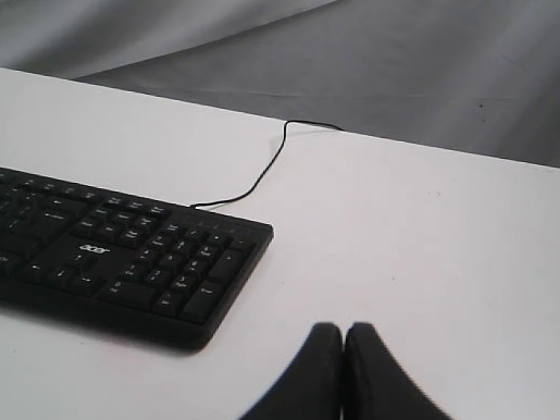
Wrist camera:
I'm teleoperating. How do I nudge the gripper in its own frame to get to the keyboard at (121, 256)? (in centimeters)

Left by 15.6 centimeters; down by 7.5 centimeters; forward by 26.5 centimeters.

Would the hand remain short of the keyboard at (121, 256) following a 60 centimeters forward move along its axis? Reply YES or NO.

NO.

